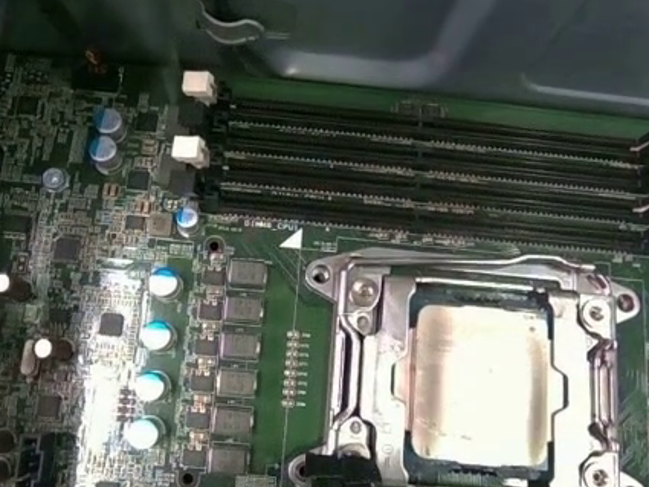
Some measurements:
the cpu near (x=475, y=388) camera range (millimeters) ... 172
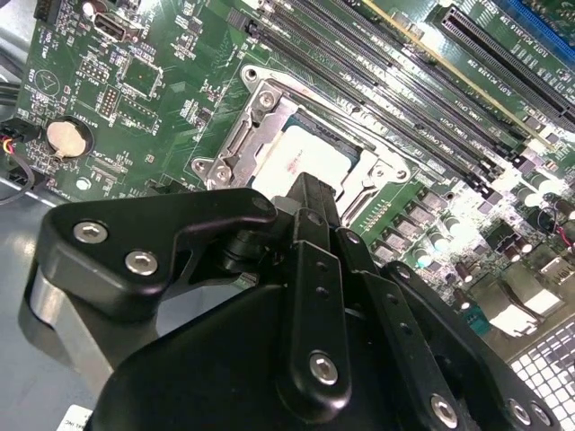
point (x=108, y=225) camera range (millimeters) ... 77
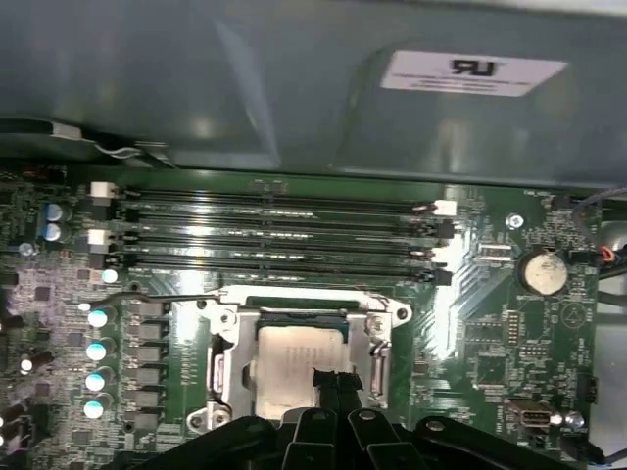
the cpu near (x=286, y=361) camera range (millimeters) ... 176
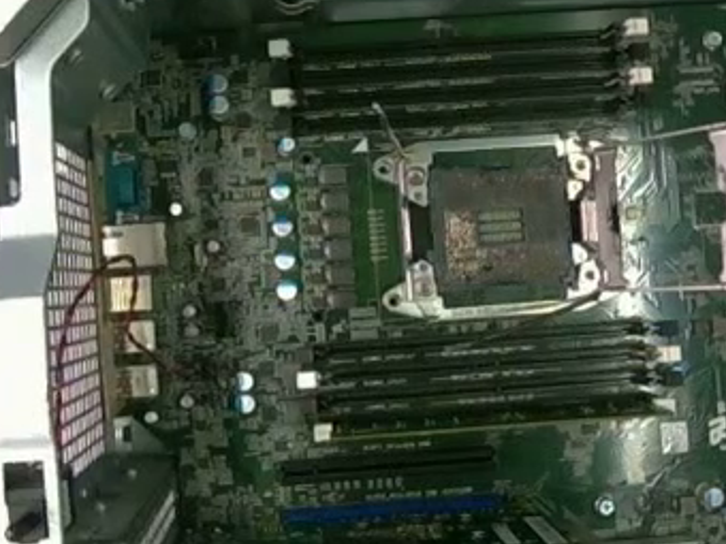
the case wall near (x=22, y=218) camera range (millimeters) ... 217
